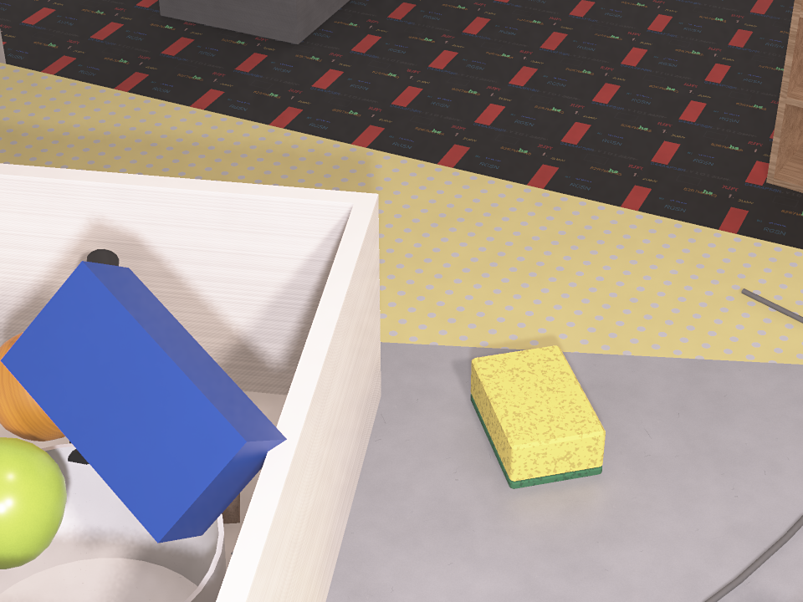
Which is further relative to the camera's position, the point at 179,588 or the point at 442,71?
the point at 442,71

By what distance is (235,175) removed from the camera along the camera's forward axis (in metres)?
1.373

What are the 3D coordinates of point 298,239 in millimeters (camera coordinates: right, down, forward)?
(-69, -41, 1036)

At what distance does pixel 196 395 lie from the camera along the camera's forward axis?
2.586ft

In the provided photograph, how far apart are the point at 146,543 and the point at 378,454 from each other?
18.1cm

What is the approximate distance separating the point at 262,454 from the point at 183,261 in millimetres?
285

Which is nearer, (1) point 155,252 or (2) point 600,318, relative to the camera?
(1) point 155,252

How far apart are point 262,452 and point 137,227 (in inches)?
11.64

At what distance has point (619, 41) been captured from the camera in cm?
298.2

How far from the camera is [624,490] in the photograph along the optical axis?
1.038m

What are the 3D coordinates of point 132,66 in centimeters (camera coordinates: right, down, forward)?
(-50.2, -43.8, 290.3)

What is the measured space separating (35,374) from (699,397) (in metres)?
0.503

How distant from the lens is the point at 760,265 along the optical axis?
49.41 inches

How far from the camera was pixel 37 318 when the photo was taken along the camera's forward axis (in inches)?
32.50

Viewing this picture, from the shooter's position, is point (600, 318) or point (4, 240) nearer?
point (4, 240)

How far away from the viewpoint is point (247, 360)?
110.3 cm

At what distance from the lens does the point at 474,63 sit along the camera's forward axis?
2.907 m
